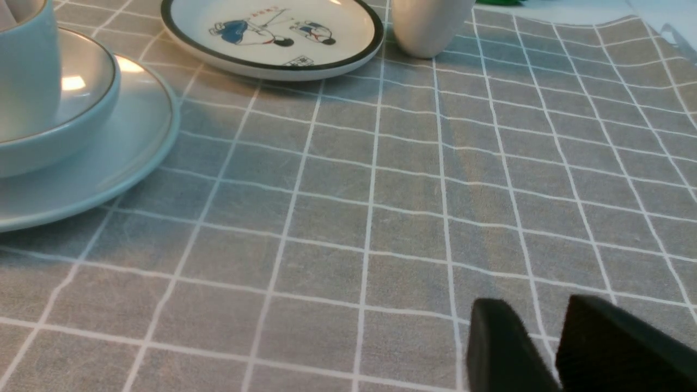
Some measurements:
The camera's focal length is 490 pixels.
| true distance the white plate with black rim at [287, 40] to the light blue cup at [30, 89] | 23 cm |
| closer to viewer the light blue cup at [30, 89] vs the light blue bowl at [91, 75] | the light blue cup |
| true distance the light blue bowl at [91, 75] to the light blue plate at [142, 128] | 4 cm |
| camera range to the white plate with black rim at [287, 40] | 44 cm |
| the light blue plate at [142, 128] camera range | 32 cm |
